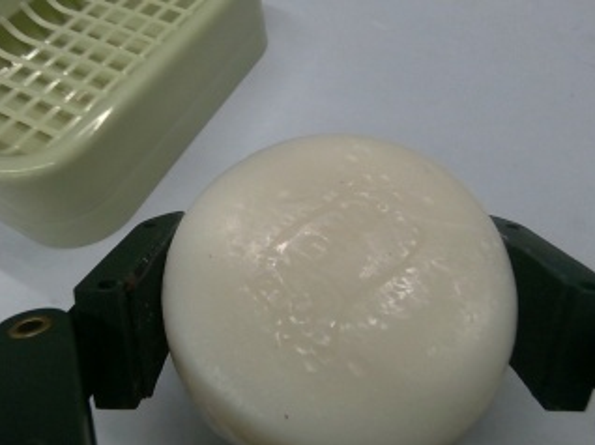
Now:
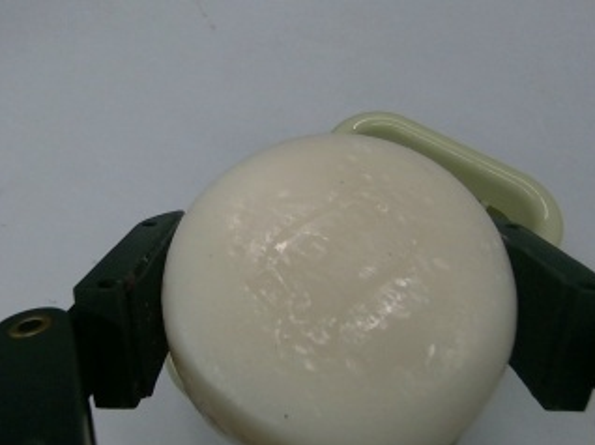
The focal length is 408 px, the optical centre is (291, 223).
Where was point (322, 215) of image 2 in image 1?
moved
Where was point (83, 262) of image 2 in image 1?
out of view
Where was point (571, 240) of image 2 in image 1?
[308, 25]
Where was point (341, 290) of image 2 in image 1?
moved
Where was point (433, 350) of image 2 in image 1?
moved
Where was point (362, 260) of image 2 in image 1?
moved
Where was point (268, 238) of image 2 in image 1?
moved
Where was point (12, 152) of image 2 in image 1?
out of view
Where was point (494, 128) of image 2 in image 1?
out of view
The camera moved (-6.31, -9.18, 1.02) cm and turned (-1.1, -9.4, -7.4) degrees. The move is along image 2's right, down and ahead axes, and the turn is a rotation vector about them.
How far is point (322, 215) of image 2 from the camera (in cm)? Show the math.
In image 1: it moved, so can't triangulate
Depth ≈ 7.3 cm
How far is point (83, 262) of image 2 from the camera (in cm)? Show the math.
In image 1: out of view, so can't triangulate
Depth ≈ 17.1 cm
